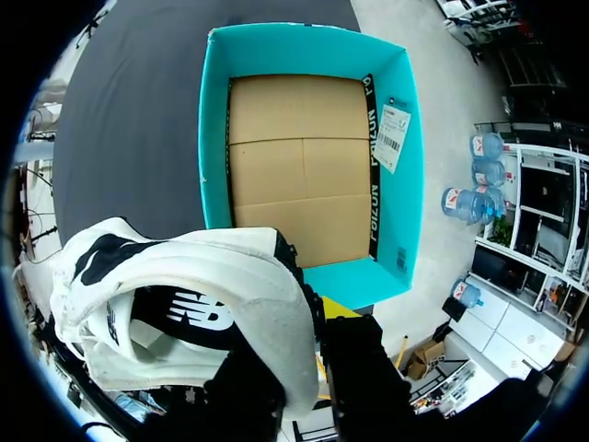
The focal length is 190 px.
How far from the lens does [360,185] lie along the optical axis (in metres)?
0.376

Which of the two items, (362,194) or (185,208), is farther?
(362,194)

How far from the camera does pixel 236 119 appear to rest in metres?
0.289

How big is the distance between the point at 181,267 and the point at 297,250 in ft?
1.014

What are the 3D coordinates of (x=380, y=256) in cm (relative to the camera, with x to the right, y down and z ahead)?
(14.5, 6.0, 36.7)

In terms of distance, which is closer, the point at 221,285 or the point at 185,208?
the point at 221,285

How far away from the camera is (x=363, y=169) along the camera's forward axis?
0.370 metres

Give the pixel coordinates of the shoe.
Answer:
[185, 286]

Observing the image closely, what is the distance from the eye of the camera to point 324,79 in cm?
30.0

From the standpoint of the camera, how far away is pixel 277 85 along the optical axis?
0.287m

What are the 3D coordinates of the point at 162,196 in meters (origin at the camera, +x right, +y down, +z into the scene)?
(-0.281, -0.058, 0.292)

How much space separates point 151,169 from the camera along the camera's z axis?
0.272 metres

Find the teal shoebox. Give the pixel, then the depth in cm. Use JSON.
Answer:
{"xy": [354, 277], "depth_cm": 33.9}

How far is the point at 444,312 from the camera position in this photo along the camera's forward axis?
1.953 m

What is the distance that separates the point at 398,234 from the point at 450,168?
1.666m

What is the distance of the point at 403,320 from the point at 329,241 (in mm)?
1905

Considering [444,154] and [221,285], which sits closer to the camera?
[221,285]

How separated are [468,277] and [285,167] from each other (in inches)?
107.11

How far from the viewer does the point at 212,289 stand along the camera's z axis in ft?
0.224
